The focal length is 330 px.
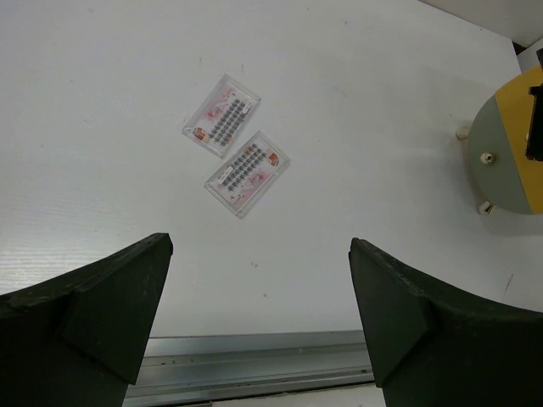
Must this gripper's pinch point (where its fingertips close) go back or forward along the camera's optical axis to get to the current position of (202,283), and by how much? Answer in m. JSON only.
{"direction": "forward", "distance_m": 0.243}

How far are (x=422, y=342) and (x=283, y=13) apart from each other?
24.34 inches

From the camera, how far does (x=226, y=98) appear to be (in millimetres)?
478

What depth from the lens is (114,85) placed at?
0.422 m

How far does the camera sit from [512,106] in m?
0.539

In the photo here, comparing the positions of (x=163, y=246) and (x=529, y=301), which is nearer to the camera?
(x=163, y=246)

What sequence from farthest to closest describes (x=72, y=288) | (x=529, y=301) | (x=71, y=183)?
1. (x=529, y=301)
2. (x=71, y=183)
3. (x=72, y=288)

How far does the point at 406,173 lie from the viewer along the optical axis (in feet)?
1.868

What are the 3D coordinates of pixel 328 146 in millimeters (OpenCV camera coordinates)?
(90, -95, 522)

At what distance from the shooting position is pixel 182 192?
41.4 cm

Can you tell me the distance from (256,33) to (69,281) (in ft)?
1.774

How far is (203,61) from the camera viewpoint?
482 millimetres

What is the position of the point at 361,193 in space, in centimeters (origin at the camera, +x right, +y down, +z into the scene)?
(14.1, -2.0, 52.0)

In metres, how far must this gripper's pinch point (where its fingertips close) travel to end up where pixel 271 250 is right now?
0.289

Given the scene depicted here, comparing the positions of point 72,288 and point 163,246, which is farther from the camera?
point 163,246

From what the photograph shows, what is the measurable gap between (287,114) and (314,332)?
1.040 ft

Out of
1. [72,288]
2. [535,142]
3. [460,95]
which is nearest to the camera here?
[72,288]

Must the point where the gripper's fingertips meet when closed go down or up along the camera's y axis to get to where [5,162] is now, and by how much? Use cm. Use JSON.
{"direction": "up", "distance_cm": 6.4}

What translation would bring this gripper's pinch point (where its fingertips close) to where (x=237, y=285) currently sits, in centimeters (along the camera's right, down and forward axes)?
(-3.6, 7.9, 25.7)

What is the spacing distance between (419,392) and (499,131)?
2.026 ft

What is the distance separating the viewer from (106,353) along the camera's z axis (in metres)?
0.095

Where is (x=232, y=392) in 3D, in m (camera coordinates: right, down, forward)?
(-0.044, 0.210, 0.373)

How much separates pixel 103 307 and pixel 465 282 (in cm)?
59.4

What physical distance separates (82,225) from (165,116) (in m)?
0.171

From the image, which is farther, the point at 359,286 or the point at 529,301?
the point at 529,301

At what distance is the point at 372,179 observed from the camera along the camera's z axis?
0.536m

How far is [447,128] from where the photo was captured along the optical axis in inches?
25.55
